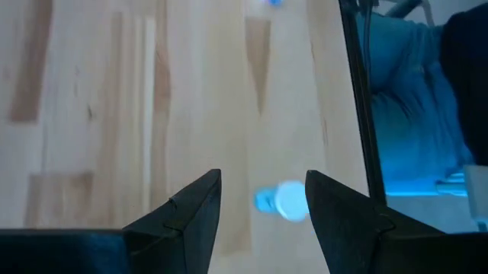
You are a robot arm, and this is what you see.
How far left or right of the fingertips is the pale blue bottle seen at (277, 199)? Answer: right: 1.4 centimeters
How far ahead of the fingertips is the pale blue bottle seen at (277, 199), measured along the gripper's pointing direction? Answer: 6.0 centimeters
